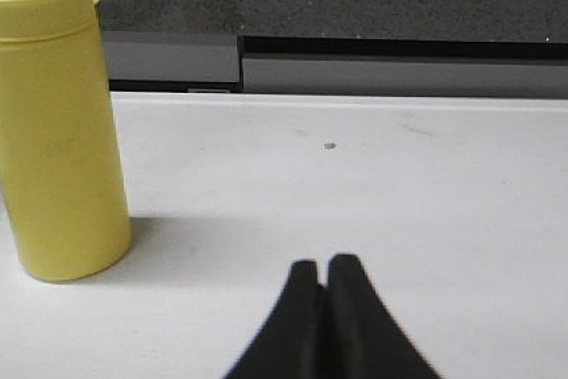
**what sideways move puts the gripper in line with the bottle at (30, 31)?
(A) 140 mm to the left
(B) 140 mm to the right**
A

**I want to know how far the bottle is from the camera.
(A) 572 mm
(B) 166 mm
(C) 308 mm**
C

